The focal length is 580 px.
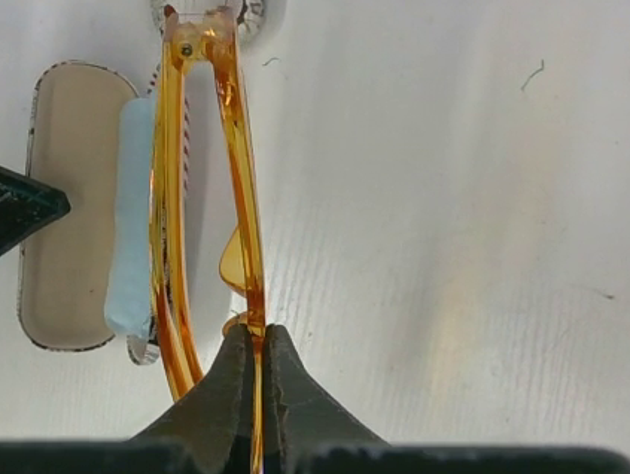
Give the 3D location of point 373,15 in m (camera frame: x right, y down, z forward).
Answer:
(0.030, -0.116, 0.315)

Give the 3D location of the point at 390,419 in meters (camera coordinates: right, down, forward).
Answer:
(0.039, 0.094, 0.297)

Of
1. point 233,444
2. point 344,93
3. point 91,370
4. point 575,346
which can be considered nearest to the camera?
point 233,444

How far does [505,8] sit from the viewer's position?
0.30 m

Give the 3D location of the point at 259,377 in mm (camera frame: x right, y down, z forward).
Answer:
(-10, 26, 108)

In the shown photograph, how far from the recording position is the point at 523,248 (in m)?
0.29

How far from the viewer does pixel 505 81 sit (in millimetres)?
297

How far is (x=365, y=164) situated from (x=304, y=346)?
0.333 ft

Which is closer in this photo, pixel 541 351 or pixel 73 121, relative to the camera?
pixel 541 351

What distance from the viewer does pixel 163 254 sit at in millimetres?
136

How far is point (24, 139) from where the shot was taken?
362 mm

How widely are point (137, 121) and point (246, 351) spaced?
0.793 ft

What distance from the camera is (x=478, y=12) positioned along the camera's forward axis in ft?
0.99

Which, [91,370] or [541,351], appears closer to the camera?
[541,351]

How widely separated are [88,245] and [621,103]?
271 mm

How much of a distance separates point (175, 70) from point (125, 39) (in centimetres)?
25.4

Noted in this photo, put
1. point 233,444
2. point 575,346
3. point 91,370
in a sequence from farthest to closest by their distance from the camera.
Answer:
point 91,370 > point 575,346 > point 233,444

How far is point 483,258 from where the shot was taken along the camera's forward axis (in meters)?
0.29

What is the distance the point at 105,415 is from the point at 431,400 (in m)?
0.19

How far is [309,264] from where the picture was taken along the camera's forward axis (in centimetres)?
31.3

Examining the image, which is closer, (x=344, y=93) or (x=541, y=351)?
(x=541, y=351)

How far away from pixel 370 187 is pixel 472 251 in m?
0.06

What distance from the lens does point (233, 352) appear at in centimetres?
11.8
